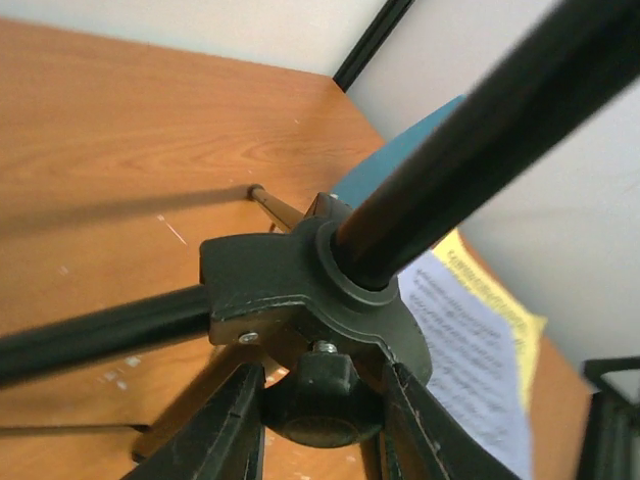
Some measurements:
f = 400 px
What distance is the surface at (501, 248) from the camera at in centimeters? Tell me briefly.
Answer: Depth: 68.7 cm.
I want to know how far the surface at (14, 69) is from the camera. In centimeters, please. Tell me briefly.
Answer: Maybe 34.6 cm.
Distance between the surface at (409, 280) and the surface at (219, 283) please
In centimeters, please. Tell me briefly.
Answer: Around 42.1 cm, point to point.
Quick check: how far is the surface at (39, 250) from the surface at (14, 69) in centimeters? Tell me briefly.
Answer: Roughly 19.3 cm.
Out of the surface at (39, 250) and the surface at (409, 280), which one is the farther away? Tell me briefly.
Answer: That's the surface at (409, 280).
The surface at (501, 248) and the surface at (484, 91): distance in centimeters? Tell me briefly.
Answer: About 68.2 cm.
